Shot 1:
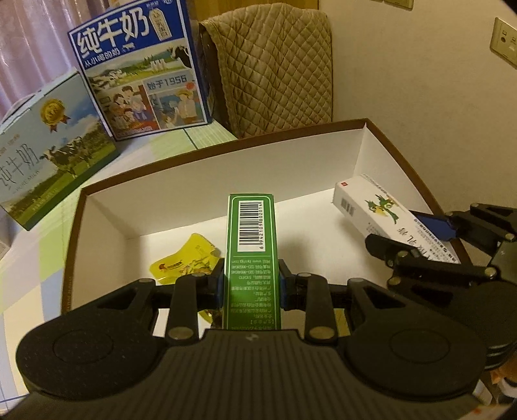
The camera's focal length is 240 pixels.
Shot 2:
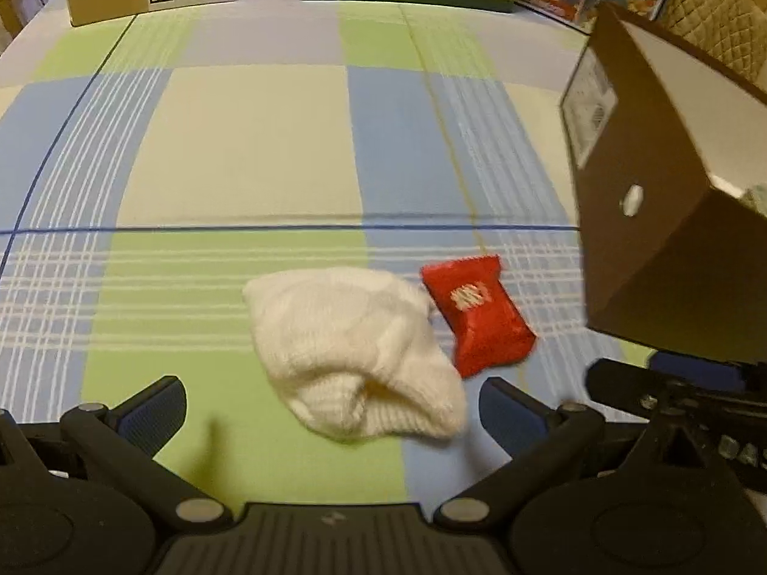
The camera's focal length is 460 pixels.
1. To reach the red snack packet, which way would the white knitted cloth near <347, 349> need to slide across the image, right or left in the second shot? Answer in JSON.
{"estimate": "right"}
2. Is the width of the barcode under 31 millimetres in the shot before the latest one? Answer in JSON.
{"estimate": true}
